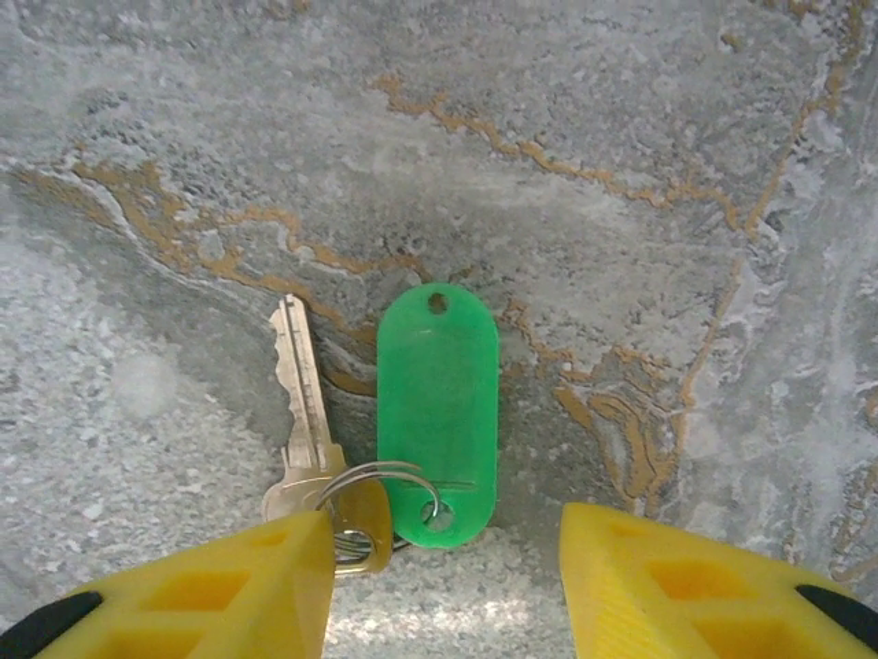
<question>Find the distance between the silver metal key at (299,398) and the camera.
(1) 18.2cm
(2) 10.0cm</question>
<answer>2</answer>
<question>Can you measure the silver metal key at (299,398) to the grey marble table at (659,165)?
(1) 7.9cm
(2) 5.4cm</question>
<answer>1</answer>
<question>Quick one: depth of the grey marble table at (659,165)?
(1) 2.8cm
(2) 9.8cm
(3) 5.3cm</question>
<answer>2</answer>
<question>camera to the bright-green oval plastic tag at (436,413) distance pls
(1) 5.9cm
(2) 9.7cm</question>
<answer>2</answer>
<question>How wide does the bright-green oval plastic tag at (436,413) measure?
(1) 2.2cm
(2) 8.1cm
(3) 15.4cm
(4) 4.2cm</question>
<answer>1</answer>
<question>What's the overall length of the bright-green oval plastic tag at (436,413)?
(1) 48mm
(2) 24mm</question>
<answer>1</answer>
